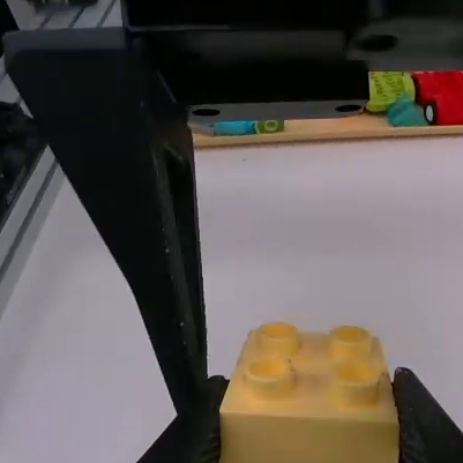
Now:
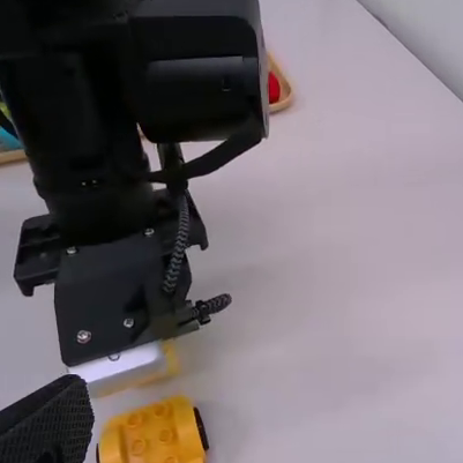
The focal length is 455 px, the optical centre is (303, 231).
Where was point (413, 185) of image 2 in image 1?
out of view
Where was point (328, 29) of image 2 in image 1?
out of view
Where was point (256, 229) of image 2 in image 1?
[449, 255]
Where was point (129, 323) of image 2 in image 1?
moved
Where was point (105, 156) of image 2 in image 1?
moved
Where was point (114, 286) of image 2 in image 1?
moved
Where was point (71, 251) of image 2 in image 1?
moved
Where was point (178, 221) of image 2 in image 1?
moved
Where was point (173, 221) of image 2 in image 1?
moved
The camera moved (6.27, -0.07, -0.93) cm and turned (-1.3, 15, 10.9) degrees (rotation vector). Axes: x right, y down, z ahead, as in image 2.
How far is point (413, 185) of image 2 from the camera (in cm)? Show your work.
Match in image 1: out of view, so can't triangulate
Depth ~ 45.5 cm
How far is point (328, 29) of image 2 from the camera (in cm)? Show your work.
Match in image 1: out of view, so can't triangulate
Depth ~ 66.9 cm
